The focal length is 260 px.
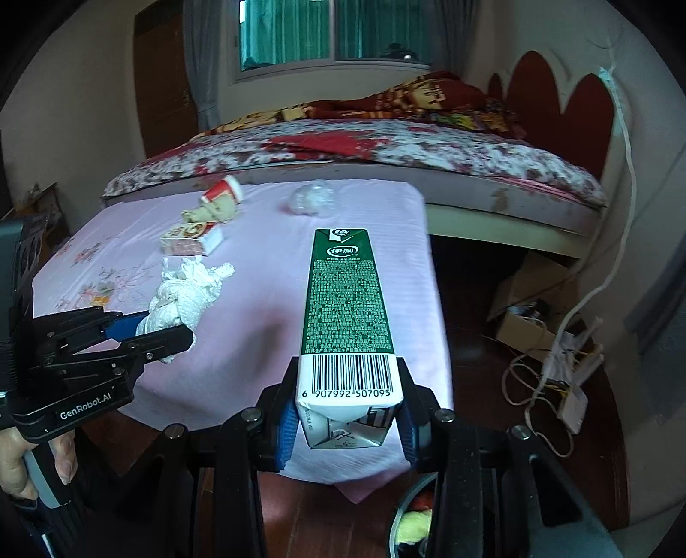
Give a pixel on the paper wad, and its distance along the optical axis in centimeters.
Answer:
(184, 295), 15.3 centimeters

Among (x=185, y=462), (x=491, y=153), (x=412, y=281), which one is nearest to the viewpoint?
(x=185, y=462)

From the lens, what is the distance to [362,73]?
1.422 m

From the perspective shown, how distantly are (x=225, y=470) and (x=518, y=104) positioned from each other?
1737 millimetres

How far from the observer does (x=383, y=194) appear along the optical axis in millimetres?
502

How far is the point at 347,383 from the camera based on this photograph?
8.9 centimetres

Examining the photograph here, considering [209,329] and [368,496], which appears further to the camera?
[368,496]

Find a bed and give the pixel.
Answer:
(385, 145)

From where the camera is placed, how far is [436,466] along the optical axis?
6.3 centimetres

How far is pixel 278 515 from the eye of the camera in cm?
42.1

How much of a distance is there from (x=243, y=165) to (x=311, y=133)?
0.869ft

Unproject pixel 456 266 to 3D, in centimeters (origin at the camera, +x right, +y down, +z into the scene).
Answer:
(47.0, -12.2, 103.9)

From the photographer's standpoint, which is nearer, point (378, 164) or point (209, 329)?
point (209, 329)

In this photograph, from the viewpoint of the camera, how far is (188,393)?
20.7 centimetres

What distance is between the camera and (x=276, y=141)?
0.605 metres

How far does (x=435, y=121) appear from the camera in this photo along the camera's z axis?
1.093 metres

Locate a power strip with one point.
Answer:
(570, 398)

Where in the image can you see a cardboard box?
(528, 309)

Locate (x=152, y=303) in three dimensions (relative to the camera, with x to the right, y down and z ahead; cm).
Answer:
(-13.8, 0.5, 15.2)

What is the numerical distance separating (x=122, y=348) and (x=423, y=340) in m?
0.241

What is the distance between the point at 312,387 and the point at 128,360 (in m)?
0.108
